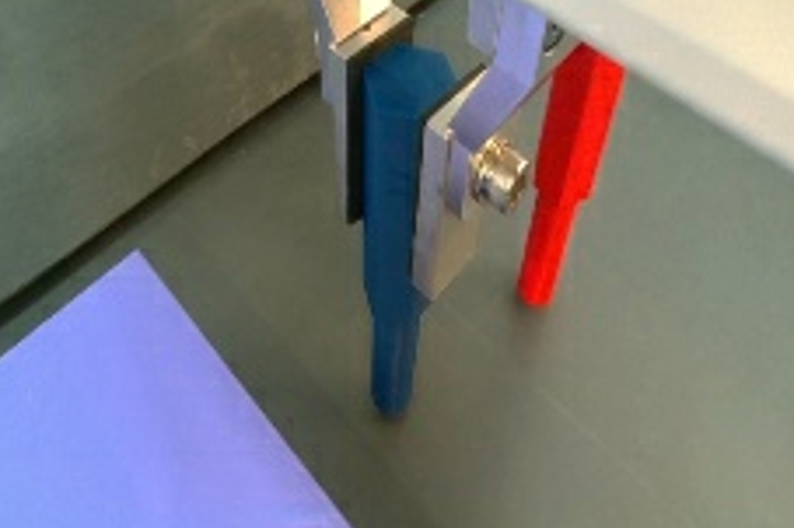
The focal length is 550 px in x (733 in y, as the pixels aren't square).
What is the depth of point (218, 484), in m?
0.13
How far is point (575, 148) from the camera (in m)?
0.17
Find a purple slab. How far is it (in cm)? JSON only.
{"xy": [113, 522], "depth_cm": 13.0}
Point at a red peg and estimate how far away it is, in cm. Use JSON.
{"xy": [589, 85], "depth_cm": 16.2}
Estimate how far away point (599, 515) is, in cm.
18.5
